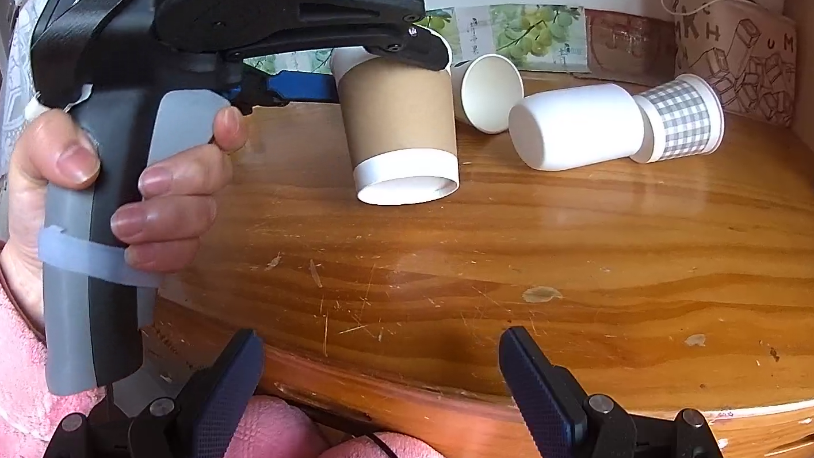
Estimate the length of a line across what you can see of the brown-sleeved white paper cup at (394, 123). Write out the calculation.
True size ≈ 5.8 cm
Opposite edges: (344, 128), (454, 119)
Apparent size = √((454 − 344)² + (128 − 119)²) = 110 px
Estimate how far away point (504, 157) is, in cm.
26.3
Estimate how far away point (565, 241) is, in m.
0.178
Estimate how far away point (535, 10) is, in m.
0.435
